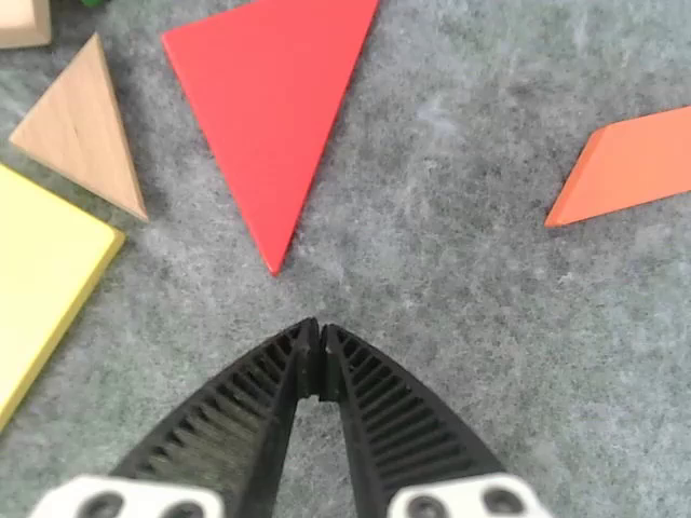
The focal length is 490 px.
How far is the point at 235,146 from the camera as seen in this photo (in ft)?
0.417

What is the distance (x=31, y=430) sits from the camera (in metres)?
0.123

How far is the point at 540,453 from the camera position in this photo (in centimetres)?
14.2

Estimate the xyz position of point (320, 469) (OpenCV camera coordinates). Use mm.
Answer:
(-5, 58, 132)

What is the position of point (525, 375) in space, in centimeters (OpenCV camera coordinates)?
(5.3, 3.5, 14.2)

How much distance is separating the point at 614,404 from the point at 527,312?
0.128 ft

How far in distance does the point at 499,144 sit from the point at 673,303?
7.3 cm

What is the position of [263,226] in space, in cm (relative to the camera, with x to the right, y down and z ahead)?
(-2.0, -0.7, 12.6)

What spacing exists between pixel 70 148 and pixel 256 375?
7.1 cm

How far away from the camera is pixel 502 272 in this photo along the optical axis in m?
0.142

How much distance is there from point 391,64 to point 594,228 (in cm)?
7.7

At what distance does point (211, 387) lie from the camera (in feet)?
0.322

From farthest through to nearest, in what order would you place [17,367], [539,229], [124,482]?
[539,229] → [17,367] → [124,482]

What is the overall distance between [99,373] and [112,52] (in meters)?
0.083

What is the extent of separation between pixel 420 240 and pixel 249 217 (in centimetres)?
4.8

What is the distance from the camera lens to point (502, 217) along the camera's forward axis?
0.469 feet

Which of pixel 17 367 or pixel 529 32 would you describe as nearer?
pixel 17 367

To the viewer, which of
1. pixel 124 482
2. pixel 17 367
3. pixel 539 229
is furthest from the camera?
pixel 539 229

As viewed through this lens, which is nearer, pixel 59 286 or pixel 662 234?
pixel 59 286

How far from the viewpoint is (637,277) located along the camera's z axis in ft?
0.490

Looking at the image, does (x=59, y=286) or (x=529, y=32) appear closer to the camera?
(x=59, y=286)

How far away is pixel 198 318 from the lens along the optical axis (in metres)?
0.129

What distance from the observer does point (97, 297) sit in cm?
12.6
